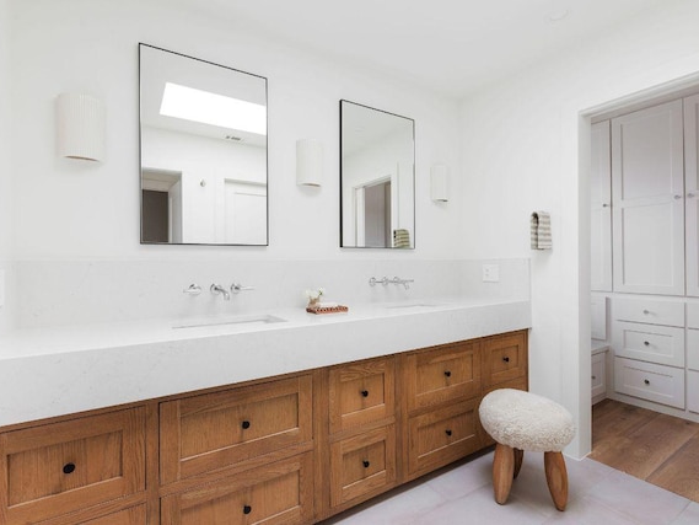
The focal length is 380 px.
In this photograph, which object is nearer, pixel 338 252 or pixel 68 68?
pixel 68 68

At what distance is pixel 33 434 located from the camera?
1.04 meters

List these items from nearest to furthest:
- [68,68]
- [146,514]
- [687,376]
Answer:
1. [146,514]
2. [68,68]
3. [687,376]

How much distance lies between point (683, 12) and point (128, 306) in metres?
2.84

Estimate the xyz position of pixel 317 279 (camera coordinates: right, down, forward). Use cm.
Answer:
(-19, 10, 217)

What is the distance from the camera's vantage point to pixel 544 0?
184 centimetres

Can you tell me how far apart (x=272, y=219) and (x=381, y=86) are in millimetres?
1184

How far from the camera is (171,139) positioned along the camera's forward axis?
5.81ft

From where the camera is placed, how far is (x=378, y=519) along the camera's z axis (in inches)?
65.8

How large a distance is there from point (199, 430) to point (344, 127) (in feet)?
5.87

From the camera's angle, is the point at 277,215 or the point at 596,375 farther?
the point at 596,375

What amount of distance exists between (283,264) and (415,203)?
3.60 feet

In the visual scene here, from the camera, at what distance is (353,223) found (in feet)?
7.62

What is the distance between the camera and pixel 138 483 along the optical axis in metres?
1.18

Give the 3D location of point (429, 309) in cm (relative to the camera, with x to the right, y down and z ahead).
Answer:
(40, 24, 195)

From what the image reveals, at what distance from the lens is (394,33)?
2.06 m

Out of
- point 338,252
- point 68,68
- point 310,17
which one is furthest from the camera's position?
point 338,252

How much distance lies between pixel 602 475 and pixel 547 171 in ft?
5.54

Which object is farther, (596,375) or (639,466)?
(596,375)

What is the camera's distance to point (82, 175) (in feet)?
5.16

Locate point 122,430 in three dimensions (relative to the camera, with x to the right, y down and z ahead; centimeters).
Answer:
(-71, 52, 116)

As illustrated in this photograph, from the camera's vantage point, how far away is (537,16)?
195 cm

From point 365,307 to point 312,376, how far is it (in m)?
0.68
